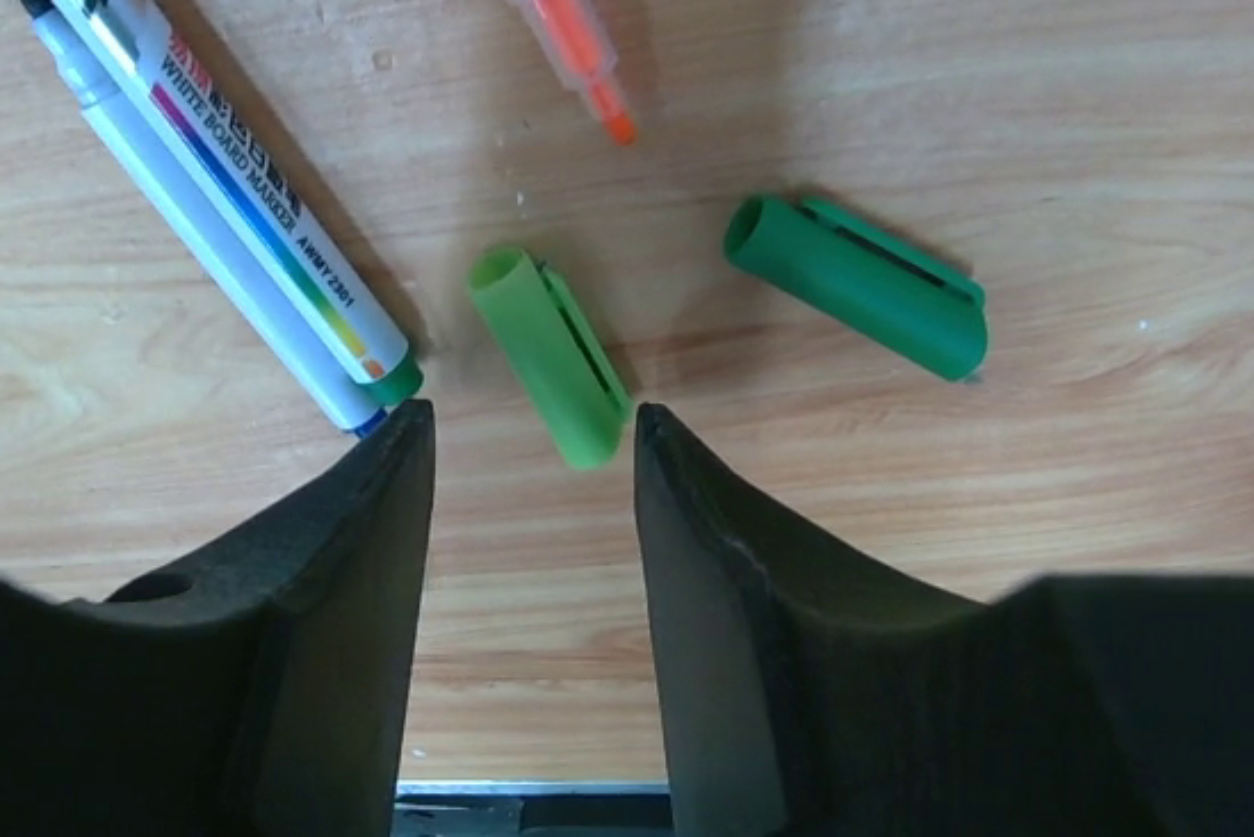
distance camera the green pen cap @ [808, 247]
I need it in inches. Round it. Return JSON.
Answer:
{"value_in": 5}
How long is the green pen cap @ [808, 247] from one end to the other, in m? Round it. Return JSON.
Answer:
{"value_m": 0.04}
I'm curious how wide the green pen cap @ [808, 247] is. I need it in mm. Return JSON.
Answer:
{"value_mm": 14}
